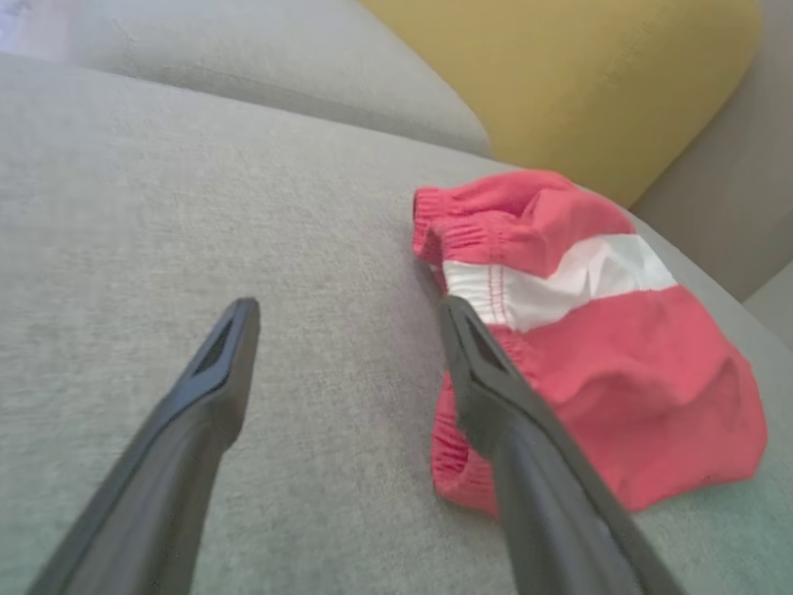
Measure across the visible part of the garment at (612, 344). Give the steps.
Real size ~ 18.2 cm
Opposite edges: (476, 182), (726, 480)
Size in the image = sqrt((726 - 476)**2 + (480 - 182)**2) = 389 px
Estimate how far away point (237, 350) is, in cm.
8.7
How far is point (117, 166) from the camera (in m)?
0.21
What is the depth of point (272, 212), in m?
0.23
